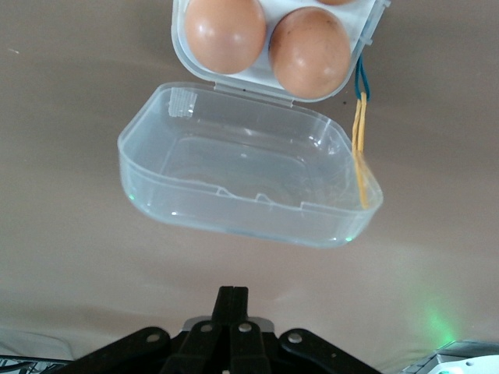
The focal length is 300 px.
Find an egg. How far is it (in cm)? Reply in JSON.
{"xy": [226, 30], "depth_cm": 14.2}
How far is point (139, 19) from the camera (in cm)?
18.5
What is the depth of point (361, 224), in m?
0.111
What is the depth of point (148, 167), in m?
0.127
